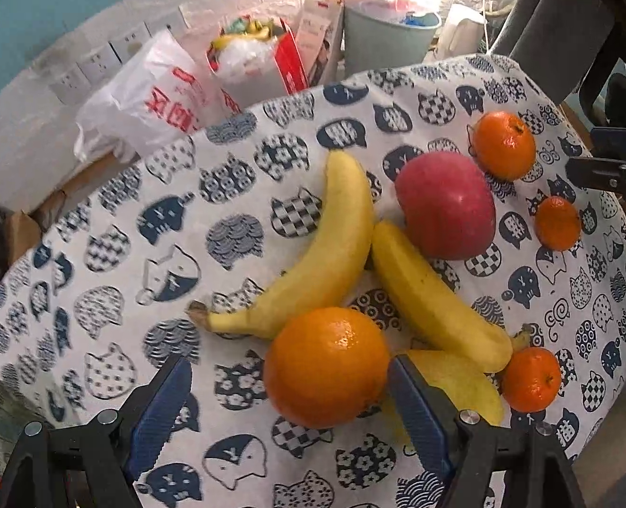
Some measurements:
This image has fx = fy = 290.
### how about the large orange @ (326,367), is it farther than 19 centimetres from the camera
True or false?
false

### Are the camera and the bananas @ (327,252) separated by more than 30 centimetres? True or false?
false

### How much is the distance from the bananas @ (327,252) to the large orange @ (326,367) (centimetres)? Say it as you would aloud.
seven centimetres

### Estimate the distance between the camera and the spot at pixel (186,160). [centimetres] Say it as you would aloud.
twenty centimetres

### Check which of the spot at pixel (302,408) and the spot at pixel (239,304) is farther from the camera.
the spot at pixel (239,304)

